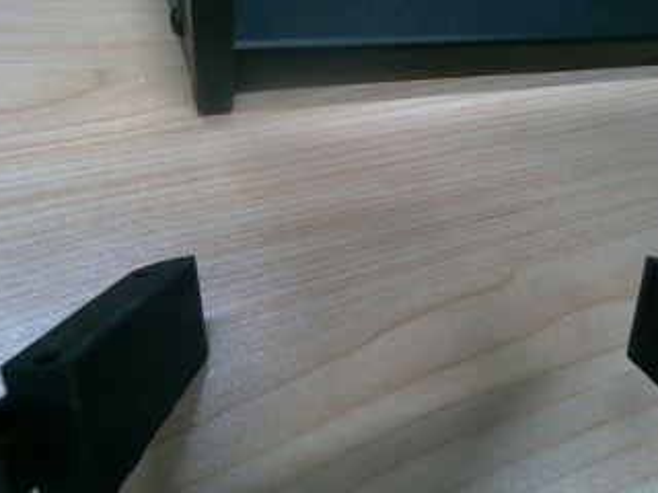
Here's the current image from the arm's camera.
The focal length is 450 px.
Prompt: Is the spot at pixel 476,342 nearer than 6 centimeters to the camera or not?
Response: no

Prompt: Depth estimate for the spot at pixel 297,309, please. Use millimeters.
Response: ~125 millimeters

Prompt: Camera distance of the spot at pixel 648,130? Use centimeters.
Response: ~19.3 centimeters

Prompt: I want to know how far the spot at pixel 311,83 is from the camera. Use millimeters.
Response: ~162 millimeters

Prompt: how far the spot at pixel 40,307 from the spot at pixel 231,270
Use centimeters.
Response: ~4.5 centimeters

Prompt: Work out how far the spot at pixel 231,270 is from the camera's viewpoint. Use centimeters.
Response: ~12.7 centimeters

